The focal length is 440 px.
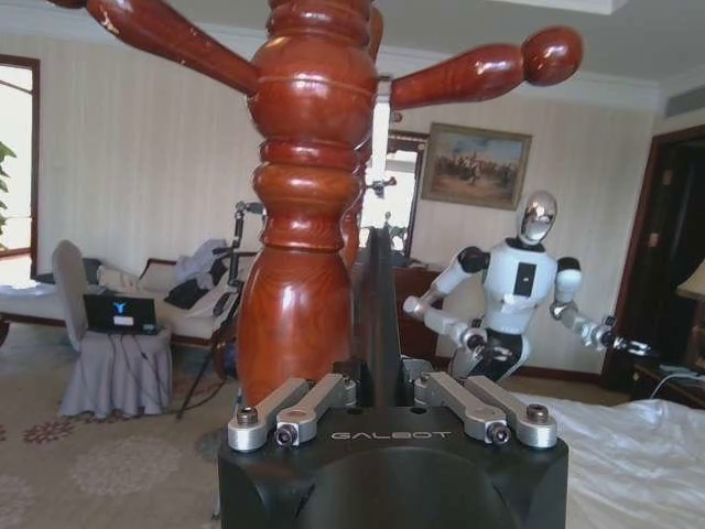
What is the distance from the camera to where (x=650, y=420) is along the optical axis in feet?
5.54

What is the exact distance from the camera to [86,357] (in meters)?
2.23

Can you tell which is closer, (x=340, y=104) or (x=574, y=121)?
(x=340, y=104)

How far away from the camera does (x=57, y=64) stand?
3.37m

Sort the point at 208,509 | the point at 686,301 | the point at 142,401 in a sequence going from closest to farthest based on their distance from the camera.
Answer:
the point at 208,509
the point at 142,401
the point at 686,301

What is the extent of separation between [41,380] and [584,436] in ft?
9.49

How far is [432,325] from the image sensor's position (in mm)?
1828

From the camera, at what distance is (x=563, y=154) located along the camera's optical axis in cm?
347.3

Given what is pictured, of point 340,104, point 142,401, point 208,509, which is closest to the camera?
point 340,104

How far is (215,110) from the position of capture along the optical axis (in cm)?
342.0

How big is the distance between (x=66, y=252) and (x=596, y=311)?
385.8cm

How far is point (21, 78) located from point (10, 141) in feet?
1.72

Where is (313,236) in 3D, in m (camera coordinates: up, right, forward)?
(0.022, -0.026, 0.278)

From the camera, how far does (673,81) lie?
322.9cm

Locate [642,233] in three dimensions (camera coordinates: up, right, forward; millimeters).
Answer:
(298, 2320, 3460)

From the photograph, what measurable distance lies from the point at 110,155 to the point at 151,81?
682 mm

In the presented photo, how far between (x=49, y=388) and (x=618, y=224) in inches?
166.79

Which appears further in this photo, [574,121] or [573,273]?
[574,121]

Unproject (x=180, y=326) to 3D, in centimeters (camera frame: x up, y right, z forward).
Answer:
(-38.4, -118.3, 293.6)

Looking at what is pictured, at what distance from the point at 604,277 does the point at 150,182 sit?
383.1 centimetres

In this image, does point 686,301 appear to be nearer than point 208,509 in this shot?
No

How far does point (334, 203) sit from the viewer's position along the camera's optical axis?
272mm

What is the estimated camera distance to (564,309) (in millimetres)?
2004
